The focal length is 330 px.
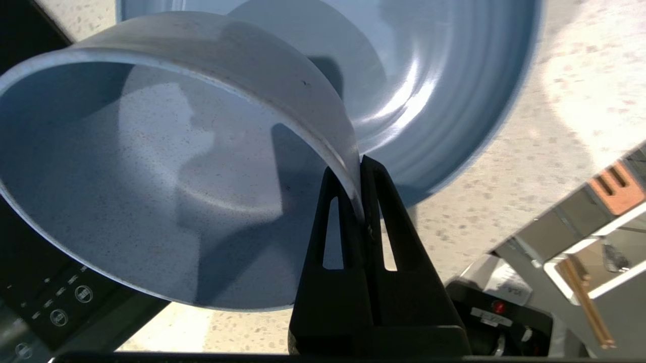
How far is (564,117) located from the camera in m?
0.16

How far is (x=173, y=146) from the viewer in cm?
16.5

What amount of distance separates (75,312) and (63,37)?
190mm

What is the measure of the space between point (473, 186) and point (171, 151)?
0.519 feet

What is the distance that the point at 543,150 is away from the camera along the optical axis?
163 mm

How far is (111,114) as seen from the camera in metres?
0.14

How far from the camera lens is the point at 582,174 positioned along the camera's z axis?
0.16m

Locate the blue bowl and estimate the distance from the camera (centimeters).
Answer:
(151,166), 16.5 centimeters

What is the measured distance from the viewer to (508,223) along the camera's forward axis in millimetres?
175

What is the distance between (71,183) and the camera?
140 mm

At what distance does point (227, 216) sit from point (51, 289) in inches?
6.43

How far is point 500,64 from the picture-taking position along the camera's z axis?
15.2 cm

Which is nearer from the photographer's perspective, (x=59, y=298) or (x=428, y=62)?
(x=428, y=62)

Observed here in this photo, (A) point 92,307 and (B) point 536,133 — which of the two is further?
(A) point 92,307

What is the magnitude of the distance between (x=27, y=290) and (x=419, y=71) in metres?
0.31

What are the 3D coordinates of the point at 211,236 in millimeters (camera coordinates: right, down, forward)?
(-60, 27, 177)

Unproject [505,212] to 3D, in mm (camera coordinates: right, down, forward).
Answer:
(98, 14, 174)
